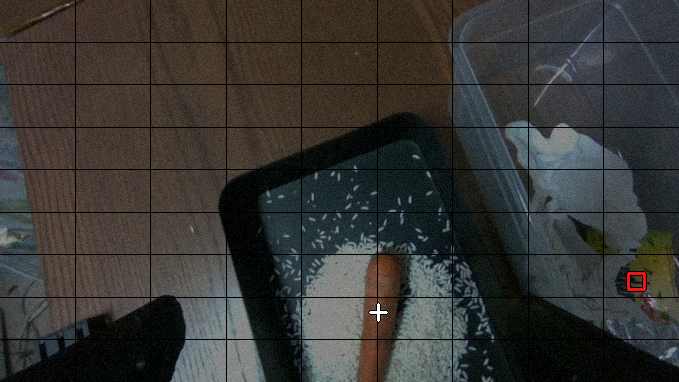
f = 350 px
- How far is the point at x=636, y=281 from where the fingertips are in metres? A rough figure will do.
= 0.28
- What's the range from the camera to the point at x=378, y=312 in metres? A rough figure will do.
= 0.27
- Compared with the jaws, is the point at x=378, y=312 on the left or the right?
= right
